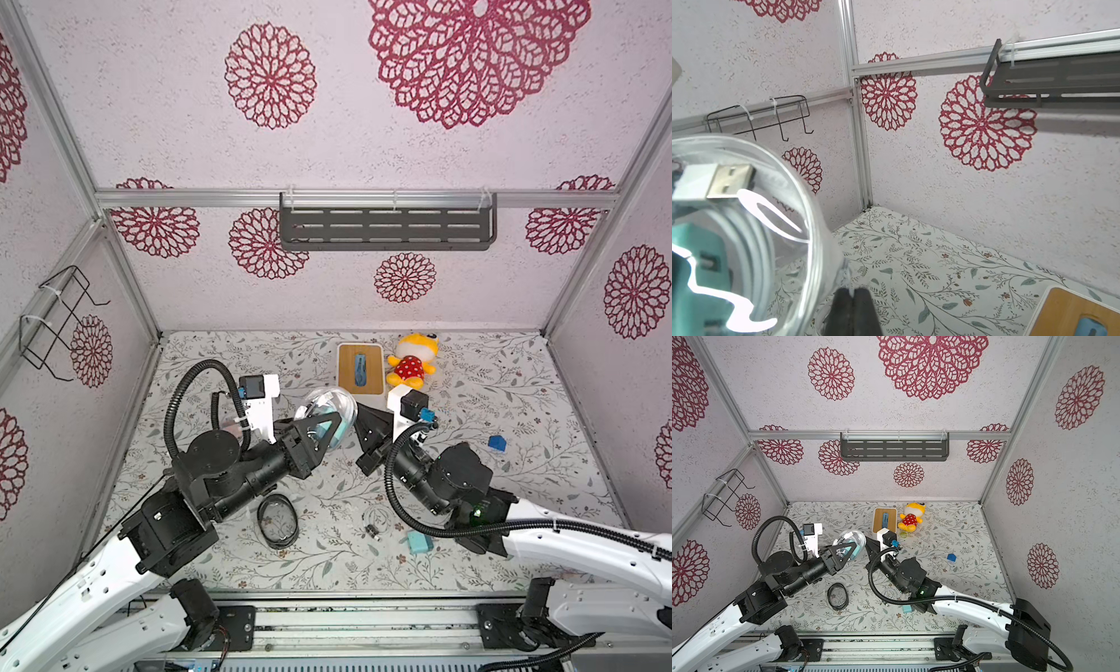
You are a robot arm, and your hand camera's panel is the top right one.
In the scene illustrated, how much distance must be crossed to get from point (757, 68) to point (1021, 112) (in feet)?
1.952

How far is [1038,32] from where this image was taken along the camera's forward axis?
513 mm

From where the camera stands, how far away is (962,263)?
63.9cm

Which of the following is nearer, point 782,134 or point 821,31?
point 782,134

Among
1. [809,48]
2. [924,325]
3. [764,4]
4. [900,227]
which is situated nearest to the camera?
[924,325]

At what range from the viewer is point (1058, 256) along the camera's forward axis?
62.9 cm

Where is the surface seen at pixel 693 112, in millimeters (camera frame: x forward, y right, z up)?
(485, -426, 108)

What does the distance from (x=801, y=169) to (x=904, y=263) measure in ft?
1.190

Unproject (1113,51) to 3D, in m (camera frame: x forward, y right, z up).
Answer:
(0.446, 0.321, 0.165)

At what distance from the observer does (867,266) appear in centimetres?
63.3

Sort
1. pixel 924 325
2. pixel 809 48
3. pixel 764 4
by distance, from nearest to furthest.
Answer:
pixel 924 325
pixel 764 4
pixel 809 48

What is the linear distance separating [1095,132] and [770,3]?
0.720 meters

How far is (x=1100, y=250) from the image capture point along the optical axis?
1.909 feet

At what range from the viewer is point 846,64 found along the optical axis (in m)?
0.779

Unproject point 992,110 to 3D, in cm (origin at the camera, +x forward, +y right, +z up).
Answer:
(61.1, 20.4, 11.8)

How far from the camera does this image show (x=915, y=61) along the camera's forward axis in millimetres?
645

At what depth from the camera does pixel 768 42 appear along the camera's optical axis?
58.9 centimetres

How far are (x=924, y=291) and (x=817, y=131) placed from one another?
47.6 centimetres

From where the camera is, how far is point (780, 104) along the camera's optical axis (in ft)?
2.019

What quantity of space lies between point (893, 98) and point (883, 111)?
5.2 cm

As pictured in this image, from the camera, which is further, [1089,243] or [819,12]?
[819,12]

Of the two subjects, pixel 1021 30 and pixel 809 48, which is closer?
pixel 1021 30

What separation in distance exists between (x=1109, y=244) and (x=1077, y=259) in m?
0.065
